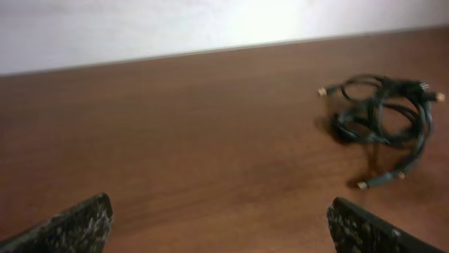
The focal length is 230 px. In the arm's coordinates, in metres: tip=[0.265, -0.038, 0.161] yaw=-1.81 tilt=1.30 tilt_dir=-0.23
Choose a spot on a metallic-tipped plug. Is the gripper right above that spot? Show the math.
Metallic-tipped plug: pixel (321, 91)
Going straight down, the gripper lands: below the picture
Gap right in the picture ≈ 0.190 m
Gap up in the picture ≈ 0.343 m
Picture right, in the arm's axes = (cos(yaw), sin(yaw)) = (cos(-1.81), sin(-1.81)) = (-0.237, -0.972)
Picture up, in the arm's axes = (-sin(yaw), cos(yaw)) = (0.972, -0.237)
Move = gap right × picture right + gap up × picture up = 0.190 × (-0.237, -0.972) + 0.343 × (0.972, -0.237) = (0.288, -0.266) m
Target = tip + move = (0.265, -0.038) + (0.288, -0.266) = (0.553, -0.304) m
Length of the move = √(0.288² + (-0.266)²) = 0.392 m
Lined up (within 0.02 m)? 0.392 ≥ 0.02, so no
